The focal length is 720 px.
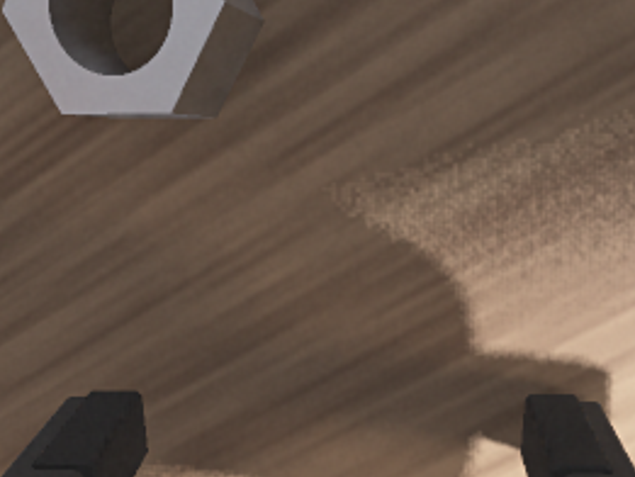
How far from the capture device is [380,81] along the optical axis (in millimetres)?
144

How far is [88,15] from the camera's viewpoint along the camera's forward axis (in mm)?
151

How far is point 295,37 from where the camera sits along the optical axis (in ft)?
0.485

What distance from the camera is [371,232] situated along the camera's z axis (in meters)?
0.148

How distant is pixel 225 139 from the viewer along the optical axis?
0.155m

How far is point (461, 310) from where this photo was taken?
14.5 cm

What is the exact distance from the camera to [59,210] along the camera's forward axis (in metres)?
0.168

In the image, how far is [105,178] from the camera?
0.538 ft

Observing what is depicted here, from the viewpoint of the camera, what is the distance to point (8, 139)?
170mm
